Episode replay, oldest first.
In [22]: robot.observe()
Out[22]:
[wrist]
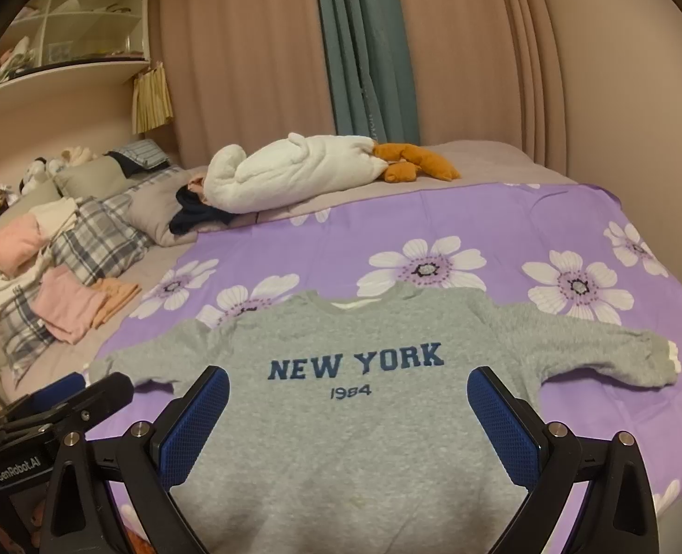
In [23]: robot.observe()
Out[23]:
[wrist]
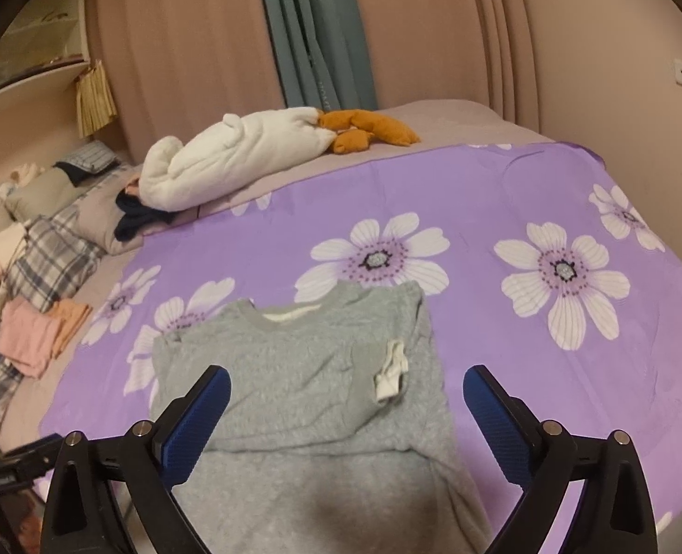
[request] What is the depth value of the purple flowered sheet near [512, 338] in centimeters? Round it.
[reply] 27
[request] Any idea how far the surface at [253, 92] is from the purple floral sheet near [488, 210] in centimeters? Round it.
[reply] 122
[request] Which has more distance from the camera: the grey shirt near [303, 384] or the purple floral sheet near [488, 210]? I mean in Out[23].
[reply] purple floral sheet
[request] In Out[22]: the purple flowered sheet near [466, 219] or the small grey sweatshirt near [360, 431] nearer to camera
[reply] small grey sweatshirt
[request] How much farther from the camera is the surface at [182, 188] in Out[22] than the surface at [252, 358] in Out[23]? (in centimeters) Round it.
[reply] 49
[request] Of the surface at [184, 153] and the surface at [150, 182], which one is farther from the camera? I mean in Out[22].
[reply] surface at [184, 153]
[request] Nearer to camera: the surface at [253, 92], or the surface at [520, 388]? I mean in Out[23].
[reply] surface at [520, 388]
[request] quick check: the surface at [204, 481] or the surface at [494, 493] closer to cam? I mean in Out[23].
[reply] surface at [494, 493]
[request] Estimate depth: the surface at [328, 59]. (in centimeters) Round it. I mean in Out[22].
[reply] 113
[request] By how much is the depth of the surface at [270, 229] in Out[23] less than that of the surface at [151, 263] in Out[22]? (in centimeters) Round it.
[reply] 23
